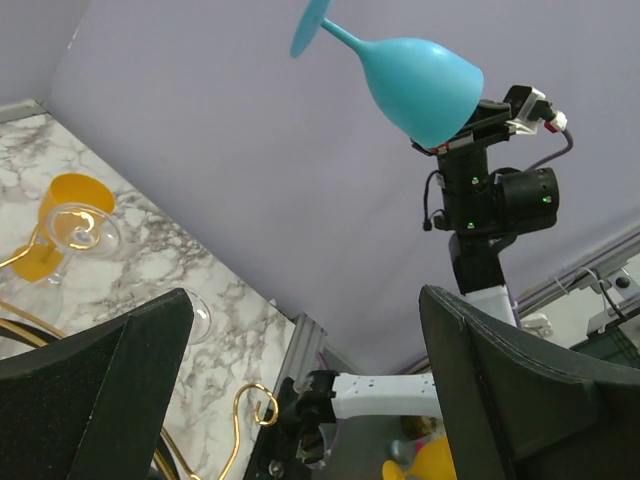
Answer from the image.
Let me know how far beyond the point at (319, 419) the point at (425, 365) sits along the viewing direction.
a) 115 millimetres b) 312 millimetres c) 190 millimetres
Answer:
b)
which one is more distant the point at (362, 53) or the point at (509, 86)
a) the point at (362, 53) b) the point at (509, 86)
Answer:
b)
How far is the point at (178, 416) from me, looking through this camera?
a) 2094 millimetres b) 331 millimetres c) 1132 millimetres d) 612 millimetres
Answer:
d)
Estimate the camera's range to the point at (141, 45).
a) 438 millimetres b) 748 millimetres
Answer:
b)
The point at (331, 312) is how far from the camera?
a) 2067 millimetres b) 981 millimetres
Answer:
b)
Estimate the true distance between the point at (509, 86) and the point at (319, 419).
a) 357 millimetres b) 653 millimetres
Answer:
b)
